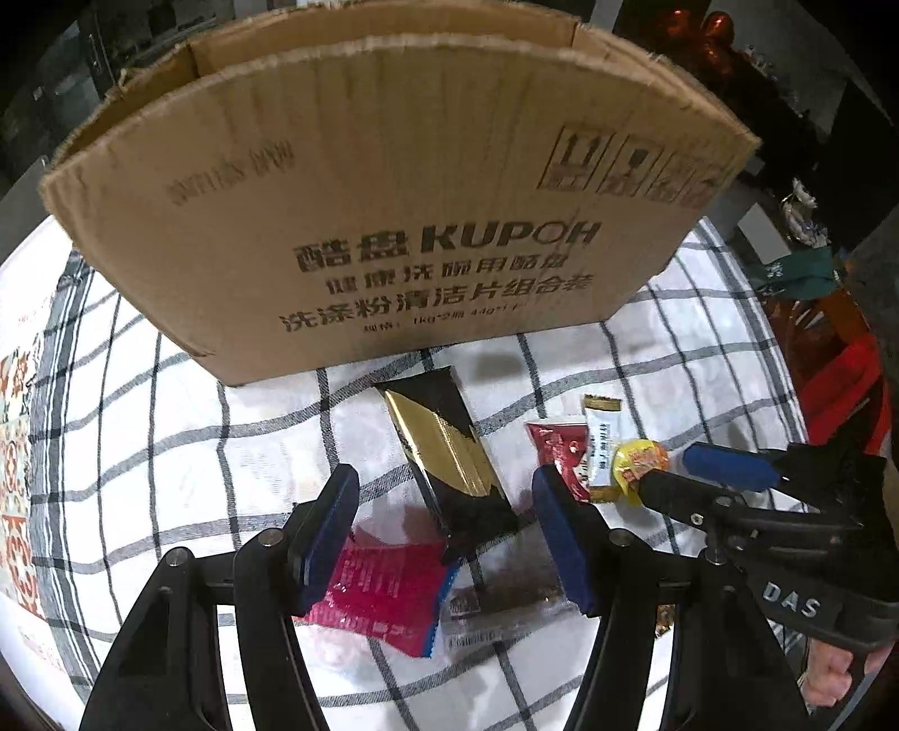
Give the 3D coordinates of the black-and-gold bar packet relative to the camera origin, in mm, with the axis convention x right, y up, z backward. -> (5, -42, -146)
